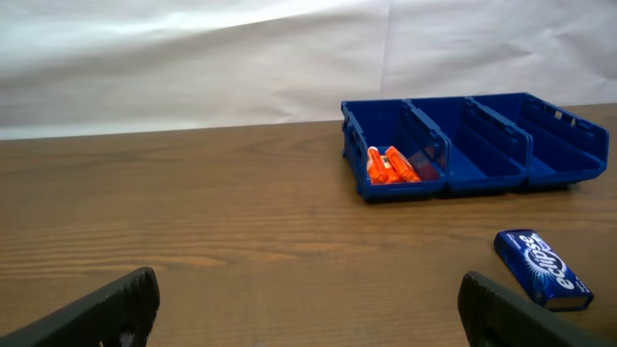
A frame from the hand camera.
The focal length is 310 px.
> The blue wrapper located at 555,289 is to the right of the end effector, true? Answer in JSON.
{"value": true}
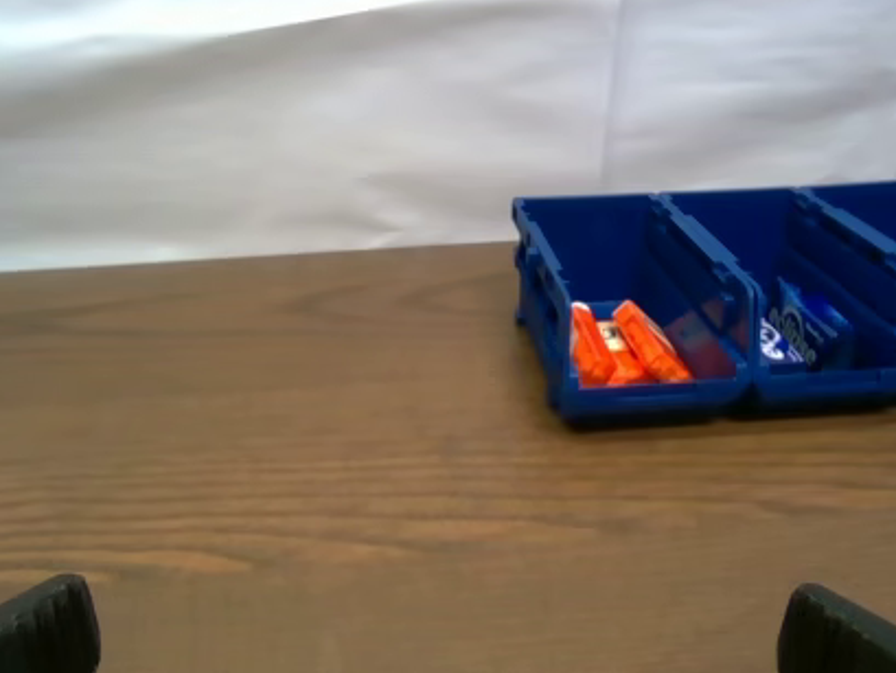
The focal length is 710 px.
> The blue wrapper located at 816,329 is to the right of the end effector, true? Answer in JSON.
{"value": true}
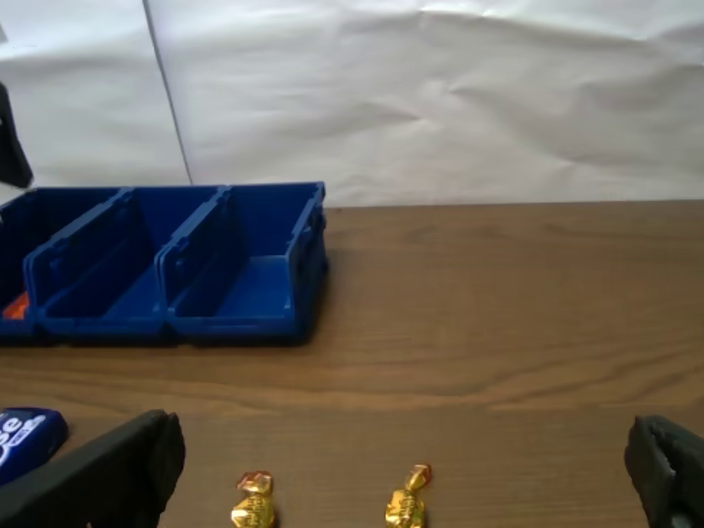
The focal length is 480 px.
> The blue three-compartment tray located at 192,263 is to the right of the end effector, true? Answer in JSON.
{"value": false}
